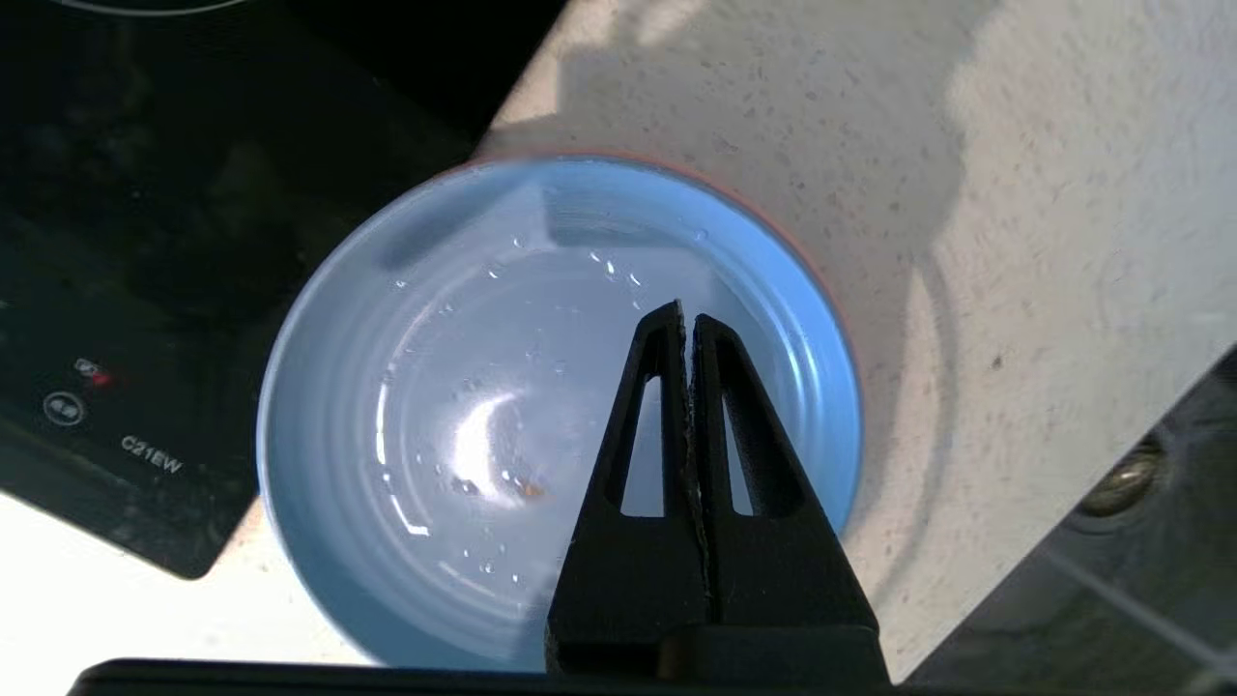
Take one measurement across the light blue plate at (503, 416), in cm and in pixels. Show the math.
Real size: about 19.0 cm
Edges: (276, 524), (808, 272)
Size in the image = sqrt((808 - 276)^2 + (524 - 272)^2) = 589 px
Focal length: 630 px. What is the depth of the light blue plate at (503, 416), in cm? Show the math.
Distance = focal length * real size / size in the image = 630 * 19.0 / 589 = 20.3 cm
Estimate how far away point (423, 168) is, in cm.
20.7
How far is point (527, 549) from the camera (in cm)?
24.7
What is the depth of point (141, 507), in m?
0.24
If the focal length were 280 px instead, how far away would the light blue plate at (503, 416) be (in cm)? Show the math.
Distance = focal length * real size / size in the image = 280 * 19.0 / 589 = 9.0 cm
